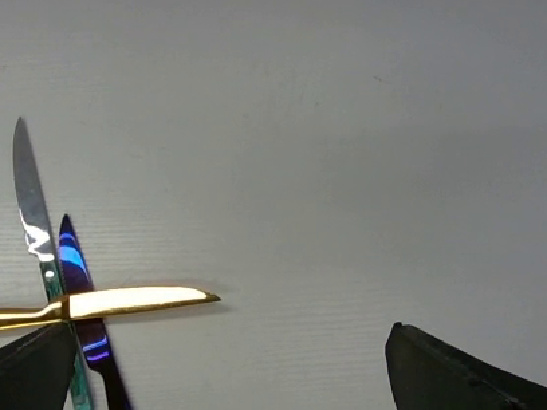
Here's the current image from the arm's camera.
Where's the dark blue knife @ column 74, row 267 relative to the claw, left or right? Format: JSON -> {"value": "left"}
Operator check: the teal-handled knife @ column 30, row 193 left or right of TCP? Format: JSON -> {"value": "left"}
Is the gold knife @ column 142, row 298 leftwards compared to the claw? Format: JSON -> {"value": true}
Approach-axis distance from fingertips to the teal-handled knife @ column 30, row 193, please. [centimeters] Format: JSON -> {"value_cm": 21.7}
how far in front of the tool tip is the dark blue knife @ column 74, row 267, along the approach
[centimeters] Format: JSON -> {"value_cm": 16.6}
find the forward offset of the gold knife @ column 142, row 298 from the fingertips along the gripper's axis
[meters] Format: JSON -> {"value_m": 0.143}
